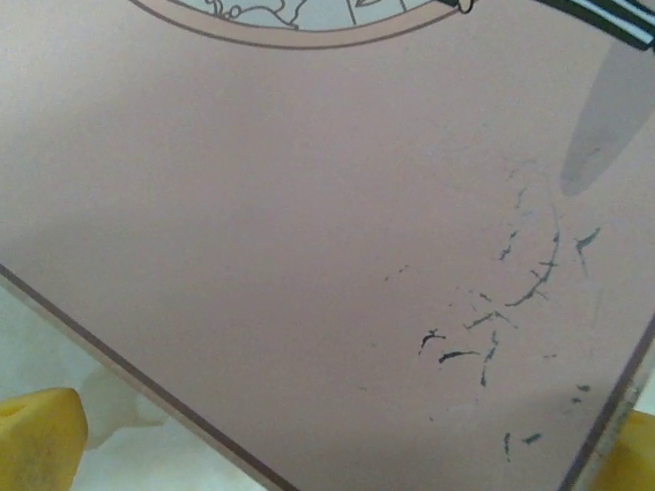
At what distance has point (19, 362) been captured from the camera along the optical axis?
16.6 cm

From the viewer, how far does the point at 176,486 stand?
15.1 cm

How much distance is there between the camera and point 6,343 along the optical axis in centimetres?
16.8

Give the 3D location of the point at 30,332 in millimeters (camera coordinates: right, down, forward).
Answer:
(-114, 33, 168)

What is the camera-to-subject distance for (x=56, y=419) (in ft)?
0.271

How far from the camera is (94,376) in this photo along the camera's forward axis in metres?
0.162

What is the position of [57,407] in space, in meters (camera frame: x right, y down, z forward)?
(-0.051, 0.031, 0.082)

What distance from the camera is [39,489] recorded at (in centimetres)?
7.8

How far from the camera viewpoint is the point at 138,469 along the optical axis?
15.4 centimetres

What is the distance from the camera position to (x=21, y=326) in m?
0.169

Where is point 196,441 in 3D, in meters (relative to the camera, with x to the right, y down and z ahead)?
(-0.045, 0.068, 0.153)

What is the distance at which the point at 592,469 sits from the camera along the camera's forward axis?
0.259 ft
